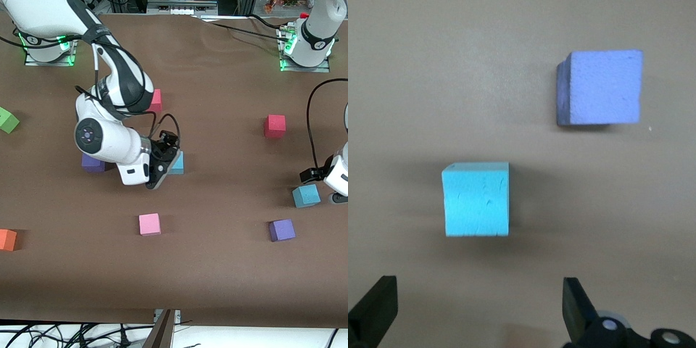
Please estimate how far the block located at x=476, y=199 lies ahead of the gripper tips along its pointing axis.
About 9 cm
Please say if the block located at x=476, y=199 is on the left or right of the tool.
Left
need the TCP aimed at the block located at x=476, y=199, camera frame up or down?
Up
